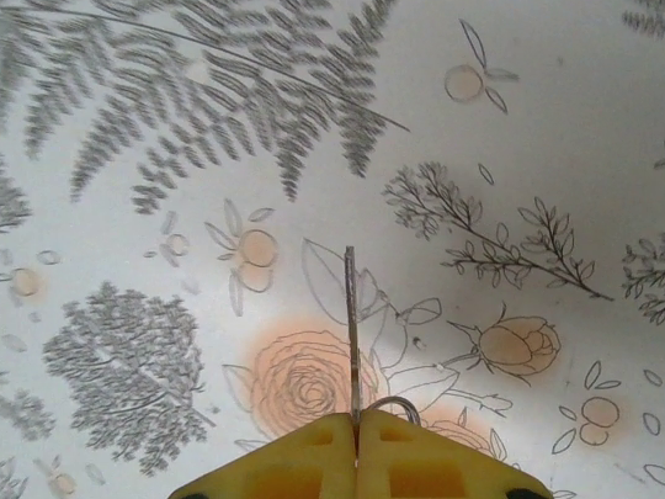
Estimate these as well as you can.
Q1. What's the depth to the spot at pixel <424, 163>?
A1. roughly 12 centimetres

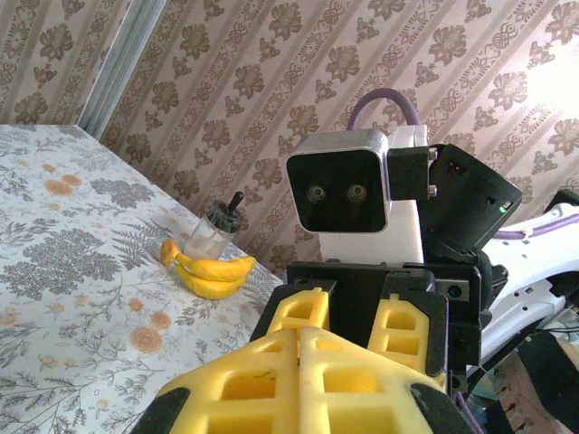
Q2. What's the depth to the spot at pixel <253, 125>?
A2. roughly 75 centimetres

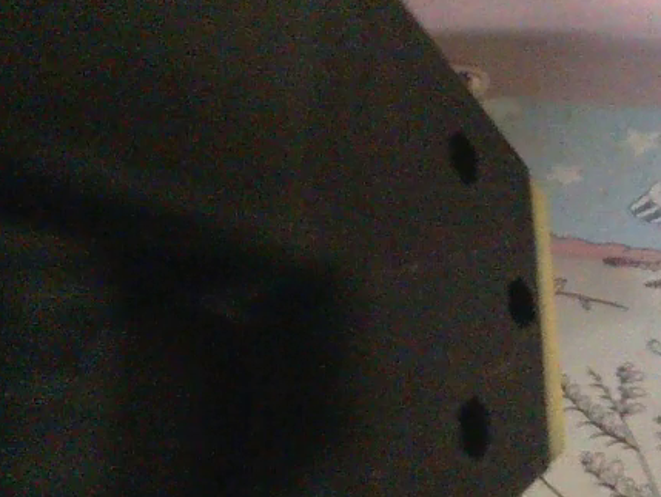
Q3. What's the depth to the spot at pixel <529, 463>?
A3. roughly 6 centimetres

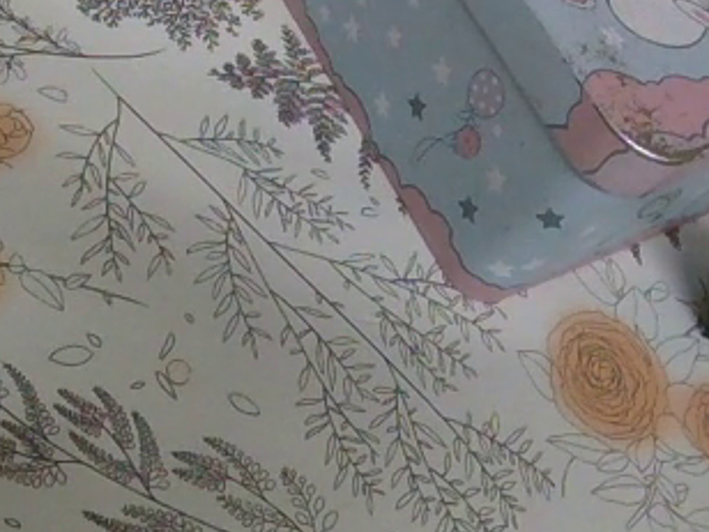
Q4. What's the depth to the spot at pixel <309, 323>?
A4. roughly 22 centimetres

